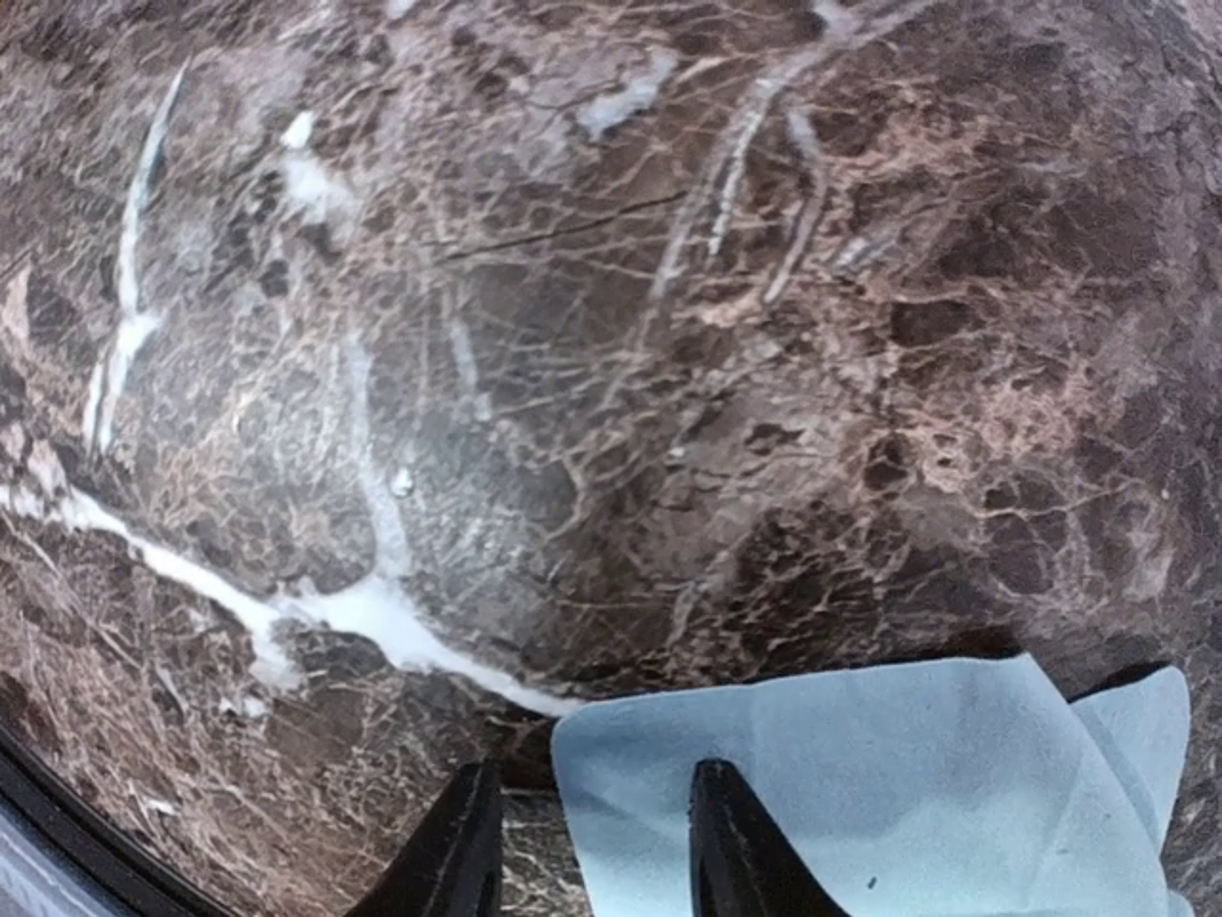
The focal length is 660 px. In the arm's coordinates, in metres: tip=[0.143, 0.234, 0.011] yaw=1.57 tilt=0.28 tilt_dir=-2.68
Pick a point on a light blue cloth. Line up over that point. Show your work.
Light blue cloth: at (944, 788)
Going straight down, the gripper lands at: (597, 785)
Offset right in the picture ≈ 0.056 m
Offset up in the picture ≈ 0.001 m
Picture right, in the arm's axes = (cos(yaw), sin(yaw)) = (cos(1.57), sin(1.57)) = (0.001, 1.000)
Picture up, in the arm's axes = (-sin(yaw), cos(yaw)) = (-1.000, 0.001)
Move = offset right × picture right + offset up × picture up = 0.056 × (0.001, 1.000) + 0.001 × (-1.000, 0.001) = (-0.001, 0.056) m
Goal = tip + move = (0.143, 0.234) + (-0.001, 0.056) = (0.142, 0.290) m
Distance to move = √((-0.001)² + 0.056²) = 0.056 m
Lined up before moving (within 0.02 m)? 0.056 ≥ 0.02, so no
